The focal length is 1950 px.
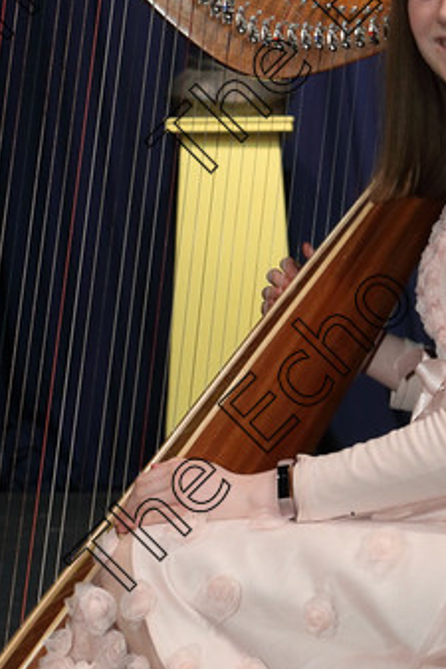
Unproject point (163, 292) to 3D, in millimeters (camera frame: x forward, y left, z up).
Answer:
(5374, 164, 115)

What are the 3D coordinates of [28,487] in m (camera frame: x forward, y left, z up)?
(5.41, 0.54, -0.42)

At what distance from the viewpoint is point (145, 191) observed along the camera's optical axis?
5.20 metres

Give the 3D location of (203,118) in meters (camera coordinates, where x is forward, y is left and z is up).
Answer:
(4.78, 0.05, 0.53)

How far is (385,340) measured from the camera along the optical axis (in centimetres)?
238

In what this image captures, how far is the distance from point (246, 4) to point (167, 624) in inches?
28.9

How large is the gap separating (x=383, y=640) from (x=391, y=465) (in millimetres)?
178

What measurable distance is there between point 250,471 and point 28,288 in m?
3.25

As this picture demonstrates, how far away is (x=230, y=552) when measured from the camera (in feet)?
6.51

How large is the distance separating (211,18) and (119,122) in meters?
3.08

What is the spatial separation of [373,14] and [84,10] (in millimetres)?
2666

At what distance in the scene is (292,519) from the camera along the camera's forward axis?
205 centimetres

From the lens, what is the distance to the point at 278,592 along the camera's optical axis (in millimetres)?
1979

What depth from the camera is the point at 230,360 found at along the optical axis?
2390mm

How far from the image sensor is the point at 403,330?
5364 millimetres

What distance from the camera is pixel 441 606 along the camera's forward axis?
1.98 meters

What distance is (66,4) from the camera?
16.5 feet

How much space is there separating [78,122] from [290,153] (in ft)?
1.92
